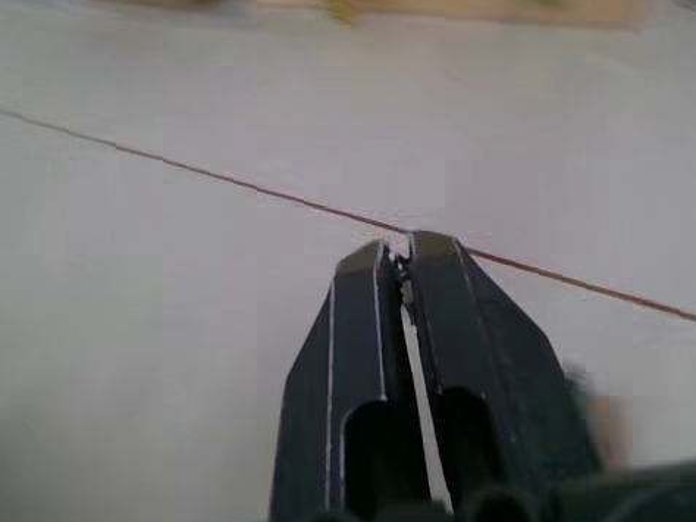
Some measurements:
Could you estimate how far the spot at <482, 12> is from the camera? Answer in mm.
The depth is 344 mm.
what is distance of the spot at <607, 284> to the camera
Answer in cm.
Estimated at 20.6 cm.
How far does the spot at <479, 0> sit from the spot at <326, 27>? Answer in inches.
Best guess: 3.8 in.
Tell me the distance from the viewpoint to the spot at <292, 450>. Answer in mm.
64 mm or so.
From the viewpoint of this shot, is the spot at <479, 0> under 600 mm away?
yes
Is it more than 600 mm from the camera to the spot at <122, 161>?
no
